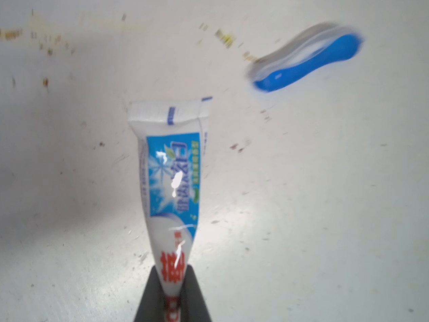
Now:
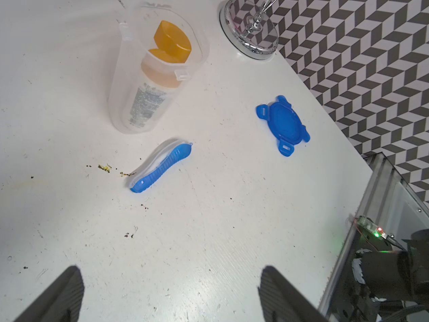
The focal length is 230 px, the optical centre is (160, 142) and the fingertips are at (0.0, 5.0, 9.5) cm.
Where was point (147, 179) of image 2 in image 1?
[285, 74]
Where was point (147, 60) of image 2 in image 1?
out of view
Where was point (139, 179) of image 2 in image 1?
[273, 70]
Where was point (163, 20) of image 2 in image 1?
out of view
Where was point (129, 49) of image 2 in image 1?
out of view
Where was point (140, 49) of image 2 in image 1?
out of view
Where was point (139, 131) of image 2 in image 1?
out of view
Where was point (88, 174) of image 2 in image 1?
[200, 40]
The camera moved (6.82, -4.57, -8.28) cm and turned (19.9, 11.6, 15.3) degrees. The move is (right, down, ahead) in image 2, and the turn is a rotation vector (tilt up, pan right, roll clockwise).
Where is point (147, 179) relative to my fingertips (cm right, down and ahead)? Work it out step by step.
Match in image 1: (285, 74)
Lens distortion: small
With the camera's turn undone = (285, 74) rotated by (-19.9, -11.6, -15.3) degrees = (216, 136)
Disparity in x = 216 − 147 = 69 px
Pixels from centre = 216 − 160 = 56 px
Depth = (focal length × move right − pixels from centre × move ahead) / disparity = (230 × 6.82 − 56 × (-8.28)) / 69 = (1568.6 − (-463.68)) / 69 = 2032.28 / 69 = 29.5 cm
Right of the camera ≈ -1.7 cm
Down from the camera ≈ 4.5 cm
From the fingertips = (right, down, depth) − fingertips = (-1.7, 4.5, 29.5) − (0.0, 5.0, 9.5) = (-1.7, -0.5, 20.0) cm
Is that point where the fingertips would close? no
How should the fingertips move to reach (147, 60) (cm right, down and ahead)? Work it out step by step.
Match in image 1: out of view, so can't triangulate
Estimated depth ≈ 20.5 cm
Right of the camera ≈ -1.1 cm
Down from the camera ≈ -6.8 cm
From the fingertips = (right, down, depth) − fingertips = (-1.1, -6.8, 20.5) − (0.0, 5.0, 9.5) = (-1.1, -11.8, 11.0) cm
Is that point where the fingertips would close? no
